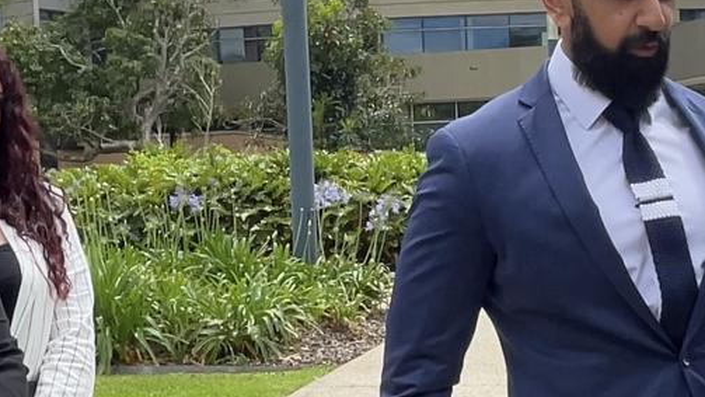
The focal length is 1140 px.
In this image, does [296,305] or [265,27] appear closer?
[296,305]

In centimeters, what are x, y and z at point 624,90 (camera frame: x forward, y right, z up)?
(208, 49, 20)

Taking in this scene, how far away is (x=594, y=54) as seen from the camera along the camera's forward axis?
2.08 metres

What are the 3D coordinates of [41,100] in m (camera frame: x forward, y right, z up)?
(40.33, -10.96, 3.45)

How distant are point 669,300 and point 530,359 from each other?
273 millimetres

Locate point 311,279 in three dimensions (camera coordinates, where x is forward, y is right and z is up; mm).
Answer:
(10247, -364, -728)

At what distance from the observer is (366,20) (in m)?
34.1

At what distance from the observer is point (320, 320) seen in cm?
965

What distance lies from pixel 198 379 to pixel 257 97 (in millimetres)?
39404

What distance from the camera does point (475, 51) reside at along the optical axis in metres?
48.1

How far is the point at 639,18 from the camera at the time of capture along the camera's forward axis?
2027 mm

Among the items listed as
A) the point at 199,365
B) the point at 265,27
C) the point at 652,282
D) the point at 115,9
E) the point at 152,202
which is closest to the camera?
the point at 652,282

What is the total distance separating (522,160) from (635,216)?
0.22 m

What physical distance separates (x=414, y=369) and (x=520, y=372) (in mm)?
199

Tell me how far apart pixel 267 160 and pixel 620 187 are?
1150 centimetres

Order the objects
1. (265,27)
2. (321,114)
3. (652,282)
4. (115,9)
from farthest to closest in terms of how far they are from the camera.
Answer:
(265,27)
(115,9)
(321,114)
(652,282)

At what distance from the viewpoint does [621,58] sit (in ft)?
6.74

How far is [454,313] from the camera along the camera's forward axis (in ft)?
6.89

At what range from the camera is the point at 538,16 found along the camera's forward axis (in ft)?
161

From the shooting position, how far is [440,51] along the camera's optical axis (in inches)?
1906

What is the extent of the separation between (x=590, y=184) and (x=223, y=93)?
47719mm

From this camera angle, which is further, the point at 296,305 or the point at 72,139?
the point at 72,139

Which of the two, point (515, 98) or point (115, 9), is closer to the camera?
point (515, 98)
